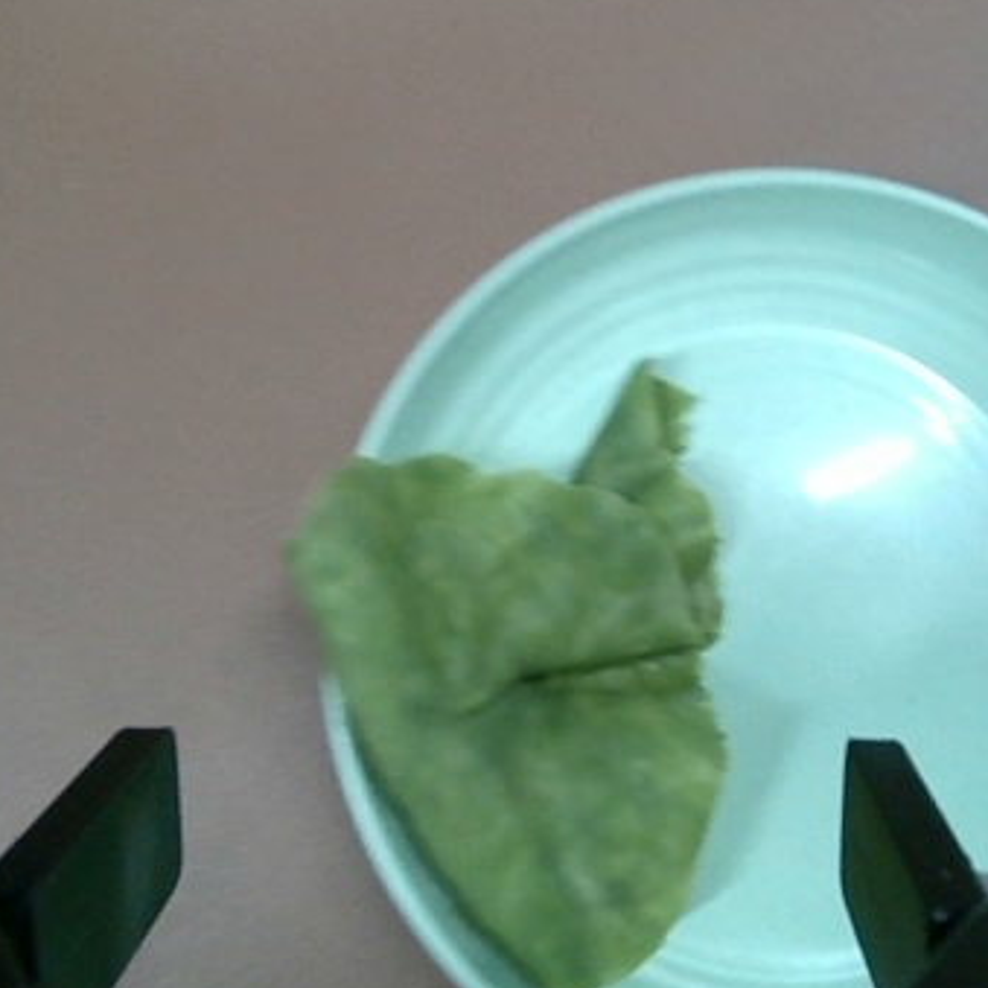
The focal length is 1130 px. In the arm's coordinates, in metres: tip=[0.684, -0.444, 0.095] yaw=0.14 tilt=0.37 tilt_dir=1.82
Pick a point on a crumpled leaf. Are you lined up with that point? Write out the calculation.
Crumpled leaf: pixel (531, 660)
Spot straight below the gripper: (551, 762)
Gap right in the picture: about -0.003 m
Gap up in the picture: about 0.021 m
Picture right, in the arm's axes = (cos(yaw), sin(yaw)) = (cos(0.14), sin(0.14)) = (0.990, 0.140)
Picture up, in the arm's axes = (-sin(yaw), cos(yaw)) = (-0.140, 0.990)
Move = gap right * picture right + gap up * picture up = -0.003 * (0.990, 0.140) + 0.021 * (-0.140, 0.990) = (-0.006, 0.020) m
Goal = tip + move = (0.684, -0.444) + (-0.006, 0.020) = (0.678, -0.424) m
Length of the move = sqrt((-0.006)^2 + 0.020^2) = 0.021 m
Lined up (within 0.02 m)? 0.021 >= 0.02, so no
